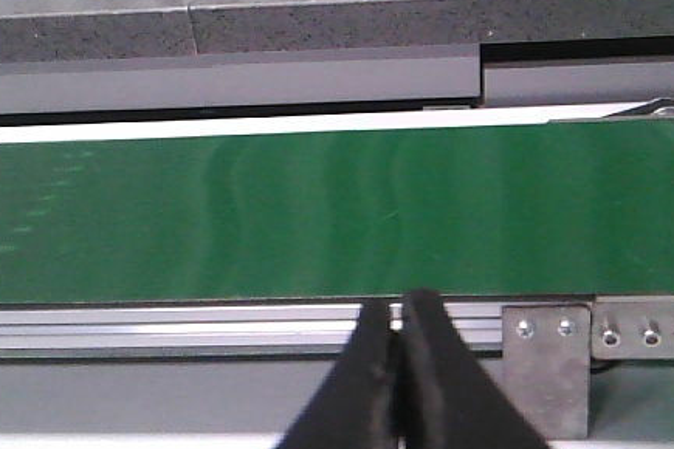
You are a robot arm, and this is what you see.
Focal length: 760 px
1. What is the lateral distance, with direction, from the gripper tips to the bare metal bracket, in inches? Answer in a sentence.
Lining my fingers up with the bare metal bracket takes a sideways move of 2.1 inches right.
2. if the hand moves 10 inches straight ahead, does it still fall short of the bare metal bracket
True or false?
false
